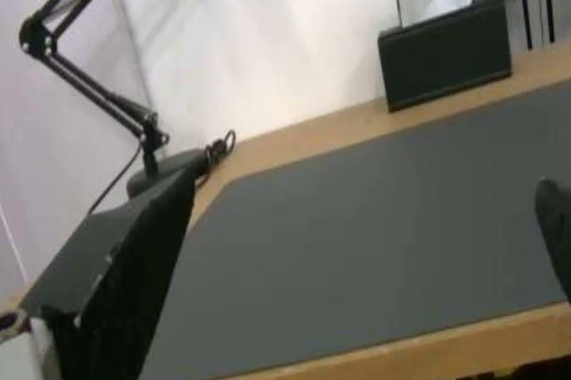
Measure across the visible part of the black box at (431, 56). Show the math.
Physical size: about 18.9 cm
Edges: (383, 71), (507, 34)
Apparent size = sqrt((507 - 383)^2 + (71 - 34)^2) = 129 px
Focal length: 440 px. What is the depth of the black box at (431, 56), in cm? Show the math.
Depth = focal length * physical size / apparent size = 440 * 18.9 / 129 = 64.5 cm
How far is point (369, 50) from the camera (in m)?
0.833
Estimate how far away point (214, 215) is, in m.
0.559
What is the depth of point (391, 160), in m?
0.523
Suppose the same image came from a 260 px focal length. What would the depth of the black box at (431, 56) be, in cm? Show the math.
Depth = focal length * physical size / apparent size = 260 * 18.9 / 129 = 38.1 cm
